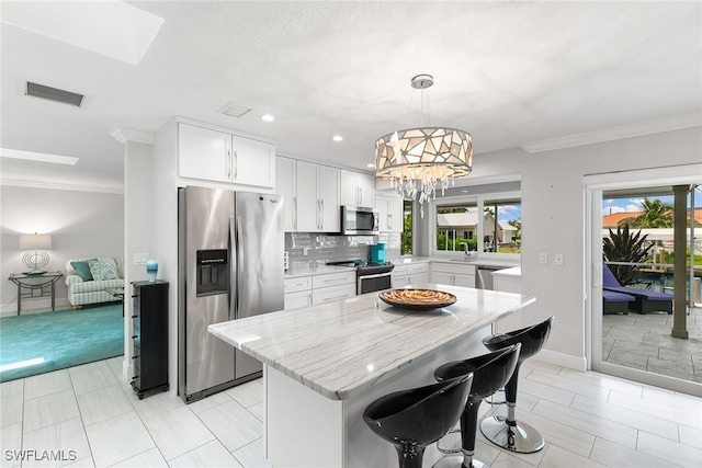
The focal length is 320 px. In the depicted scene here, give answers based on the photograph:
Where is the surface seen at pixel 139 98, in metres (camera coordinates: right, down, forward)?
(-1.54, -0.99, 2.37)

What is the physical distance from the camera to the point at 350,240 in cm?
522

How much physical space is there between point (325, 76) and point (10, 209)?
696 cm

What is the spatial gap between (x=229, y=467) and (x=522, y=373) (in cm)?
276

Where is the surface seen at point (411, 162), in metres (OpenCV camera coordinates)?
(0.34, -0.40, 1.84)

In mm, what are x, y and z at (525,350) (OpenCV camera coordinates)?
(1063, 706, 1974)

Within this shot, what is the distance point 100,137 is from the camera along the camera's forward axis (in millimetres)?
3363

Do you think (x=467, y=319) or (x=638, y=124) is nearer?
(x=467, y=319)

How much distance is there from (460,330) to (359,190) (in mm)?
3519

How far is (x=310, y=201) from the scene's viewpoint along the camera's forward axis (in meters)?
4.29

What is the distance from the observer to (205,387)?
2.78 m

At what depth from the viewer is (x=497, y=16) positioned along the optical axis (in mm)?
1463

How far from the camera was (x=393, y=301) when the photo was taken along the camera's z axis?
206 centimetres

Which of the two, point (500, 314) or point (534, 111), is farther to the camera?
point (534, 111)

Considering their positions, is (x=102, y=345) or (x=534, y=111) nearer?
(x=534, y=111)

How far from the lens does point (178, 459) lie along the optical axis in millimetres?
2010

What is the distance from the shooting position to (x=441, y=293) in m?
2.36

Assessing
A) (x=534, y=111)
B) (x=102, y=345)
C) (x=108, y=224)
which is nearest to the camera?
(x=534, y=111)

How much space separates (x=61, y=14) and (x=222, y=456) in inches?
104

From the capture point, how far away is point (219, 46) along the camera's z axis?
1715mm

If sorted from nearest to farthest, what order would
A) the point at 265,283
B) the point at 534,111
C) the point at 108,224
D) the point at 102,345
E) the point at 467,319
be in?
the point at 467,319
the point at 534,111
the point at 265,283
the point at 102,345
the point at 108,224

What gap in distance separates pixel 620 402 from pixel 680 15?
9.03ft

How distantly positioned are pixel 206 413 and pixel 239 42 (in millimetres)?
2608
